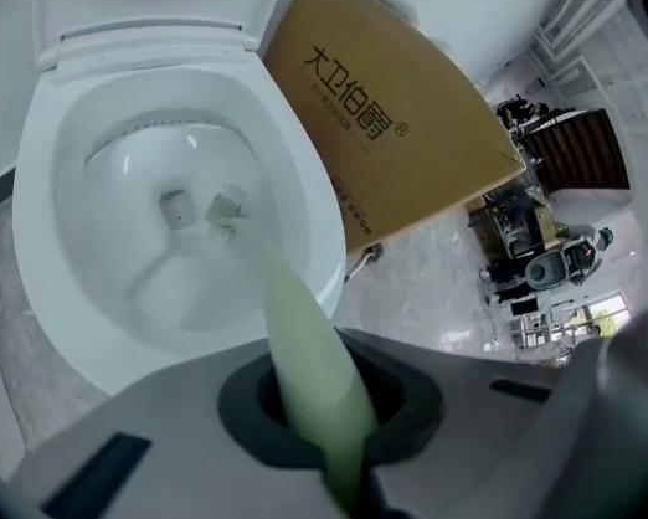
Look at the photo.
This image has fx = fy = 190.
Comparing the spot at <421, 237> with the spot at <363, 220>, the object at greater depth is the spot at <421, 237>.
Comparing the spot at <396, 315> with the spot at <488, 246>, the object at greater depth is the spot at <488, 246>.
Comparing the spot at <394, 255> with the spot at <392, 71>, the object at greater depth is the spot at <394, 255>.
